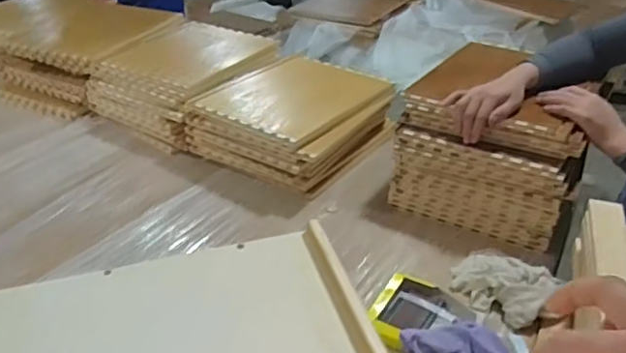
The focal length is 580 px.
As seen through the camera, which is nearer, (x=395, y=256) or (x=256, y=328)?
(x=256, y=328)

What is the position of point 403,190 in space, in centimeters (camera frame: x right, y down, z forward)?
(16.0, 2.4, 101.8)

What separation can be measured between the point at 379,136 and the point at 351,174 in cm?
13.7

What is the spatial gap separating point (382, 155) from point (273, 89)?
28.3cm

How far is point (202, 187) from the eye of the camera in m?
1.094

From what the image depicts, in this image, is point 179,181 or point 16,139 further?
point 16,139

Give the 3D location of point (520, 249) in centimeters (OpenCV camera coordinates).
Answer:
(34.0, 11.9, 95.3)

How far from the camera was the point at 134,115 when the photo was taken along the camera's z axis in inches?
48.64

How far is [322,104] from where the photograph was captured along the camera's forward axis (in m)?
1.292

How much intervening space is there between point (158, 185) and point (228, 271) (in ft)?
2.103

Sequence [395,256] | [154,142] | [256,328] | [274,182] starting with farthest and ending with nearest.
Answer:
[154,142]
[274,182]
[395,256]
[256,328]

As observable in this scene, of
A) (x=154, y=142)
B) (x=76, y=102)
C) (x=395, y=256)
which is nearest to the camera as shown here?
(x=395, y=256)

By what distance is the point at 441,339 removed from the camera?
73.7 cm

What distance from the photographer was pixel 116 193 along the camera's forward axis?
1.085 meters

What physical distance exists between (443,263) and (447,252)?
1.05 inches

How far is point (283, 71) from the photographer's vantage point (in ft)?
4.154

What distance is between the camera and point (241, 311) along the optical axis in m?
0.473

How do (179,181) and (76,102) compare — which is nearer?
(179,181)

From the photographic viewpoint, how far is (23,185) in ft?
3.601

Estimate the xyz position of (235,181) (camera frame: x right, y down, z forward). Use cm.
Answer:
(-15.0, 0.9, 111.8)

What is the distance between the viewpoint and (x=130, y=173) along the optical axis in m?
1.141

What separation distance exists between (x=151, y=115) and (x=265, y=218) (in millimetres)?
370

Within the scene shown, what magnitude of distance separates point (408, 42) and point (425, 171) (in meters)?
0.935
